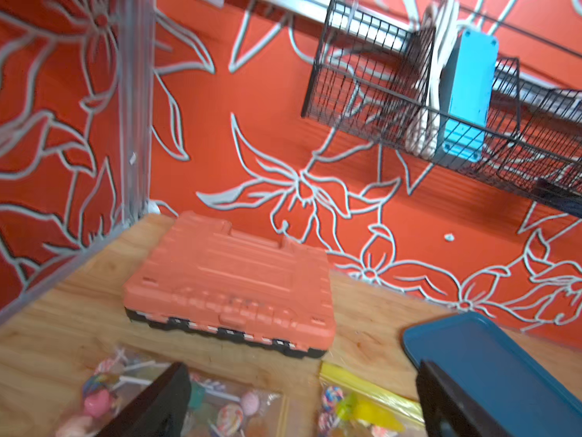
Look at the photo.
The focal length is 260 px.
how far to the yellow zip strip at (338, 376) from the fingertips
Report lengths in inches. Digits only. 11.1
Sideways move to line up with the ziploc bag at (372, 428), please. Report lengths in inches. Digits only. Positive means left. -3.1
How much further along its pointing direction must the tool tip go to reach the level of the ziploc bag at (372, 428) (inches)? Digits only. 3.9
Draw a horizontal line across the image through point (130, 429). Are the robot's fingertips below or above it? above
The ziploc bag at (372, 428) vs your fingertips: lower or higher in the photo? lower
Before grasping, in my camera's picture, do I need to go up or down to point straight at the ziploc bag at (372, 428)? down
